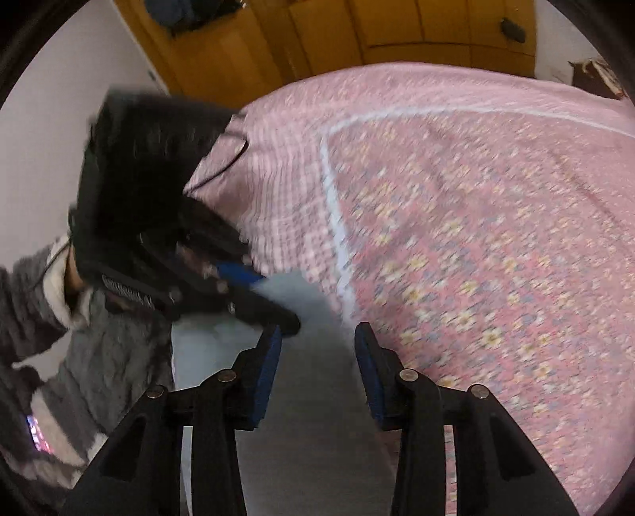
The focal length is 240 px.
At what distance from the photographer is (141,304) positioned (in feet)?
0.337

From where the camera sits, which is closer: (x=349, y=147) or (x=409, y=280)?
(x=409, y=280)

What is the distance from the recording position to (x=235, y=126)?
0.309 m

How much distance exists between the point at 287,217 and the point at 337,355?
115mm

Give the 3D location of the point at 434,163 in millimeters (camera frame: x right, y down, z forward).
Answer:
(98, -86, 174)

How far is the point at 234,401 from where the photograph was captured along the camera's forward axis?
6.7cm

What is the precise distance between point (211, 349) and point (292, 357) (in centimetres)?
6.4

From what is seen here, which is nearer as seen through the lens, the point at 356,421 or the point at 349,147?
the point at 356,421

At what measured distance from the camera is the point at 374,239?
0.162m

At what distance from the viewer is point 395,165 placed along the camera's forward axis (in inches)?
7.26

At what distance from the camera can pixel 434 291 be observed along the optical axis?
13.3 centimetres

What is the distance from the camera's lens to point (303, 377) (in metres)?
0.139

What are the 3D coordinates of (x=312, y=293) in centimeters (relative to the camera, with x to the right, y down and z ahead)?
(-0.4, 1.9, 16.3)

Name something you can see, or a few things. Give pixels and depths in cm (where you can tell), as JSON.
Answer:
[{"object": "flowered bed cover", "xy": [476, 237], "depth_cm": 13.5}, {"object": "wooden wardrobe", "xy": [317, 40]}]

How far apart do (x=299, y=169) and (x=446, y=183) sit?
131 millimetres

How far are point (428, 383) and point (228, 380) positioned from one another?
6.8cm

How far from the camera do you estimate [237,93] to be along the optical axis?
5.129 ft

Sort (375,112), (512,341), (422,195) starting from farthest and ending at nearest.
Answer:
(375,112)
(422,195)
(512,341)
